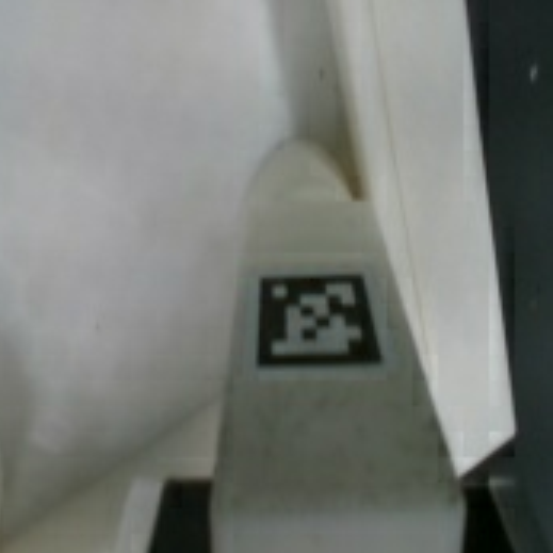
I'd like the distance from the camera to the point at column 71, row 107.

I'd estimate 13.6 cm.

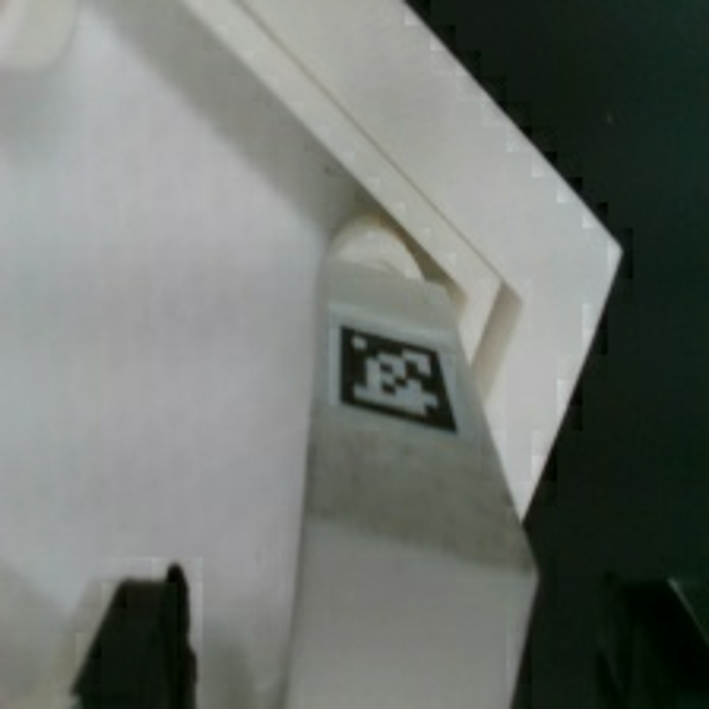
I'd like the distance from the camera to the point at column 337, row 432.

I'd estimate 7.6 cm.

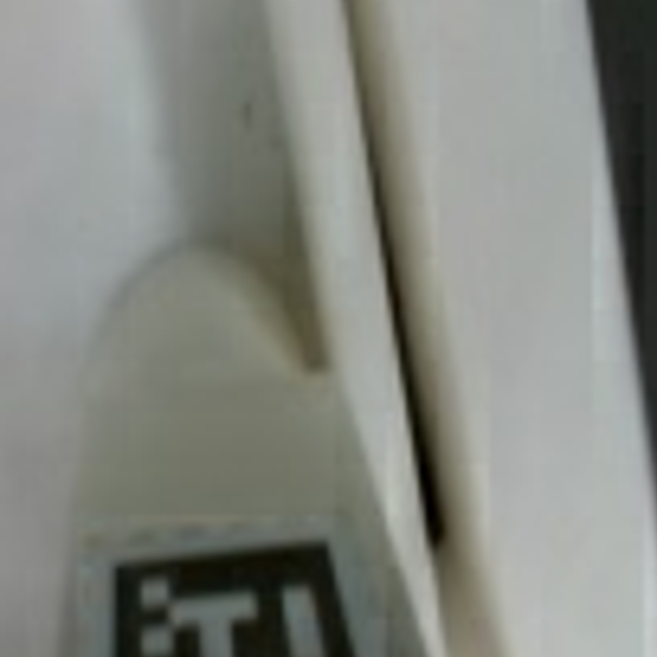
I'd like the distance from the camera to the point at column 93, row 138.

I'd estimate 13.0 cm.

